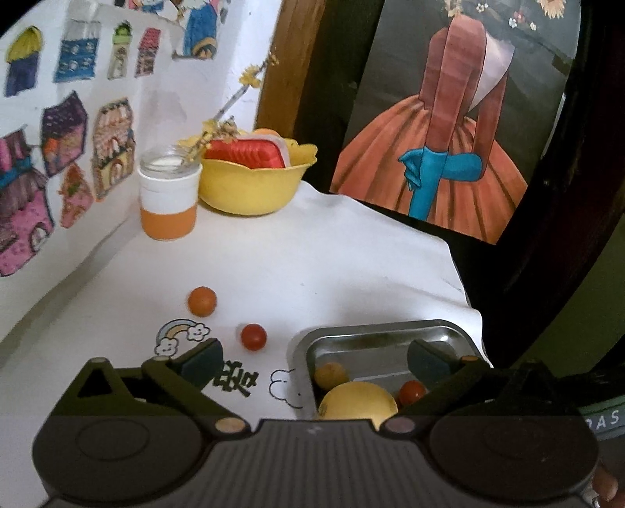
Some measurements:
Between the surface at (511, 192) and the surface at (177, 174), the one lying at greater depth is the surface at (511, 192).
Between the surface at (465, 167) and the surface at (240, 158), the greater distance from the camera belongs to the surface at (465, 167).
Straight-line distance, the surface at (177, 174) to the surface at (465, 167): 29.5 inches.
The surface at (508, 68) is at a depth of 20.1 inches.
